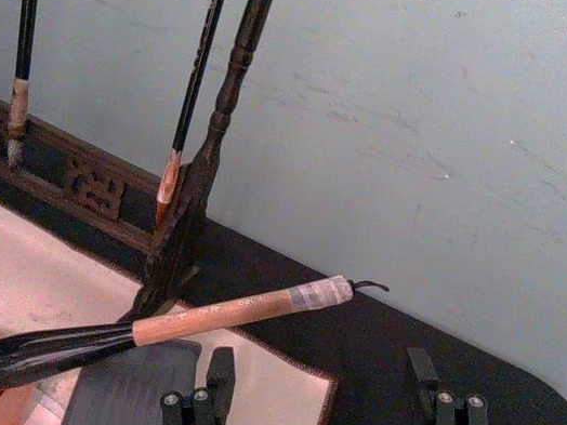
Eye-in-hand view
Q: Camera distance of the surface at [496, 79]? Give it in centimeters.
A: Roughly 36.7 cm.
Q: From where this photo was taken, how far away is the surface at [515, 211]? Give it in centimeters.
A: Roughly 39.6 cm.
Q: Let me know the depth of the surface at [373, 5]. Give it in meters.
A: Roughly 0.380 m.
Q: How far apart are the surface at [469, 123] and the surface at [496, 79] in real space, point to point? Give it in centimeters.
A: Roughly 4.3 cm.
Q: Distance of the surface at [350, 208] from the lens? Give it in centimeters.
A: Roughly 44.7 cm.
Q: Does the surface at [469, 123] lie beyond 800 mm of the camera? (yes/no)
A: No.
